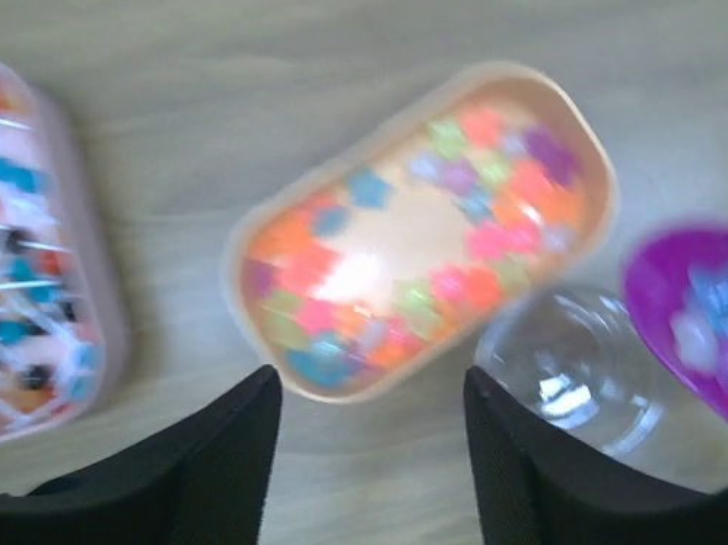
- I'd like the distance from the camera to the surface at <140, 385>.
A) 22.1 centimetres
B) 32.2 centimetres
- B
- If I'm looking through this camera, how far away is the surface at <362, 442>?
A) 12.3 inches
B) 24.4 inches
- A
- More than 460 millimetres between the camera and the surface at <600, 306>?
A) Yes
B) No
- B
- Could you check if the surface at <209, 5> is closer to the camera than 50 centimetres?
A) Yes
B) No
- A
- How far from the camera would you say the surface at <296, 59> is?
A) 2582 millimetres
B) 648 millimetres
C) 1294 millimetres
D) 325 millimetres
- D
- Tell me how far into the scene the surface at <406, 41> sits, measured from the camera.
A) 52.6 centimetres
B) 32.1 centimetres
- B
